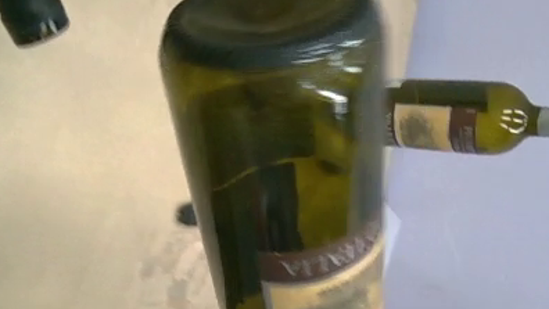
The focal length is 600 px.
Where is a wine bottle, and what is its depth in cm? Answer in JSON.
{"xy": [449, 115], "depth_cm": 59.9}
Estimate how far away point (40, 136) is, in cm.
39.8
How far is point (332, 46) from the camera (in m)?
0.17
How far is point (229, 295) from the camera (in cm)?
24.4
